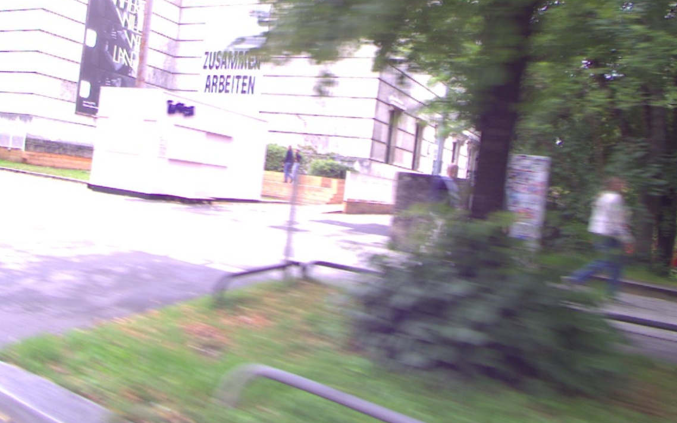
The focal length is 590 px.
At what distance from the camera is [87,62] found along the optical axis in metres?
32.3

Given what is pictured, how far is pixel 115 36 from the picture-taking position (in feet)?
111

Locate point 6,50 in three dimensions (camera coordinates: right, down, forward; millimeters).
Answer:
(-18312, -8539, 30603)

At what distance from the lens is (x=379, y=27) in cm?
284

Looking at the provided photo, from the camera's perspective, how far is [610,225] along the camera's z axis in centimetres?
889

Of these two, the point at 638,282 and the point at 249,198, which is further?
the point at 249,198

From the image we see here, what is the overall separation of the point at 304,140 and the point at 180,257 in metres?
26.6

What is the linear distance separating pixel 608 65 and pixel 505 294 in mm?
3043

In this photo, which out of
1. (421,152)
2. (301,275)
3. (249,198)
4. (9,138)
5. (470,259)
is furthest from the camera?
(421,152)

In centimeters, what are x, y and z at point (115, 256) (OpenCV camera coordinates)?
(-300, 58, 769)

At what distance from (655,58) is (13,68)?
3302 centimetres

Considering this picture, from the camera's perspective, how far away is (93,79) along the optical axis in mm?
32850

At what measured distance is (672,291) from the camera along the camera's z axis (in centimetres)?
973

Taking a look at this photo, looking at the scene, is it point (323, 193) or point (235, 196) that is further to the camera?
point (323, 193)

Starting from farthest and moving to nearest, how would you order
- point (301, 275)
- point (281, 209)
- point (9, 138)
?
point (9, 138) > point (281, 209) > point (301, 275)

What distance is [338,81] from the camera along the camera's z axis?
5.10 m

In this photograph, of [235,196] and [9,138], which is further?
[9,138]

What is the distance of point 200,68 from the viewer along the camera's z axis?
37896 millimetres

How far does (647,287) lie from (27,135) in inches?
1149

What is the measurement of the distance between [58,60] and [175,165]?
17999mm

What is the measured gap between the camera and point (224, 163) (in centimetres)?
1972

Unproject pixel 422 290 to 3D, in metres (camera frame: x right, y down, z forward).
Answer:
(0.57, 0.52, 4.17)

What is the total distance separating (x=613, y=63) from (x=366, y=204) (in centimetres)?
1836
